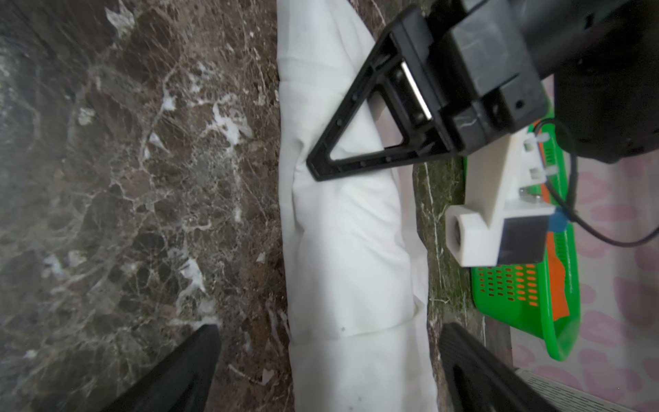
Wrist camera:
Does the shorts at pixel [356, 285] sit on the left-hand side of the gripper in this picture? Reply YES or NO.

NO.

Along the approach vector, what's the offset from the TCP to the shorts at pixel [356, 285], in millimeters?

43

